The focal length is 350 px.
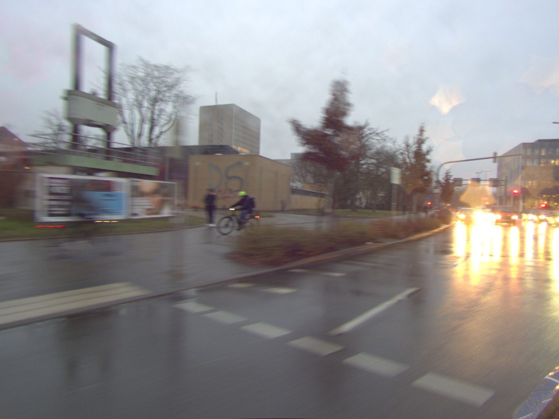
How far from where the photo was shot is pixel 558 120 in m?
44.0

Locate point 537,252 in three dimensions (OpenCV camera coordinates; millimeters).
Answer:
(8926, 1444, 12070)

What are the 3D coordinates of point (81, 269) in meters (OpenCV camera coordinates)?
(-3.94, 1.15, 6.91)

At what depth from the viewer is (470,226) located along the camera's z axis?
115ft

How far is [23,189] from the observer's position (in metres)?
14.5

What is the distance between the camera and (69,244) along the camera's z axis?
7.74 m

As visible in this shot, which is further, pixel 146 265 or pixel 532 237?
pixel 532 237

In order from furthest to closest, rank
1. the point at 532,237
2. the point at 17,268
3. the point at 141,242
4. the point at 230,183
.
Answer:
the point at 230,183 > the point at 532,237 > the point at 141,242 > the point at 17,268

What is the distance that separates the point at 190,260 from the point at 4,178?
18.4m

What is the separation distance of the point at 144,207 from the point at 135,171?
2.02 meters

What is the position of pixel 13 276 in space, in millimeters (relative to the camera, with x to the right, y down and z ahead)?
(-4669, 1122, 6073)

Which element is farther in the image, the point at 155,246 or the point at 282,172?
the point at 282,172

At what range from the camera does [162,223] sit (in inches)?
594

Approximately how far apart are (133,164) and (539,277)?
1619 centimetres

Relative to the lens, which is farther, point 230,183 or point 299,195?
point 299,195

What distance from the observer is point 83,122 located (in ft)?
68.5

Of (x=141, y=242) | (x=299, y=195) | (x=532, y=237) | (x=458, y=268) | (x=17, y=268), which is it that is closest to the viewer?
(x=17, y=268)

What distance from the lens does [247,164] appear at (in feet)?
119

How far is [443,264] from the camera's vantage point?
9.23 m

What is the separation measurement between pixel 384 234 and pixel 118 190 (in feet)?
40.7

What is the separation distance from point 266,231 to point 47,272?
15.8 ft

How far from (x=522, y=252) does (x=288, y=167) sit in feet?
114

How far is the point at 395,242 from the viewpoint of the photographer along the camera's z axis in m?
16.8
